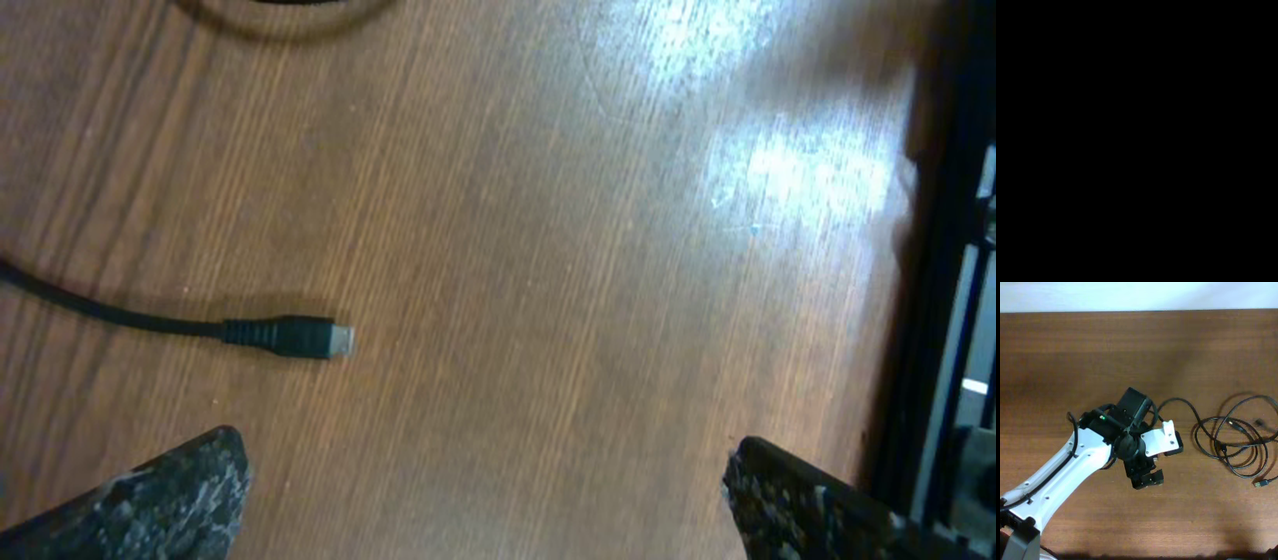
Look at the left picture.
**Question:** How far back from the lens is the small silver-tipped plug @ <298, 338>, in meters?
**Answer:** 0.184 meters.

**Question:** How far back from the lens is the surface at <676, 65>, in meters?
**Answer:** 0.220 meters.

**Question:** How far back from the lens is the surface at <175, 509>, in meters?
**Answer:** 0.072 meters.

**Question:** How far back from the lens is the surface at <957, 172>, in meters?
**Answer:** 0.236 meters.

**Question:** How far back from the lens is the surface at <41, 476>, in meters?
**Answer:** 0.177 meters.

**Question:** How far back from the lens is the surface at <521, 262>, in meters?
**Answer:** 0.207 meters.

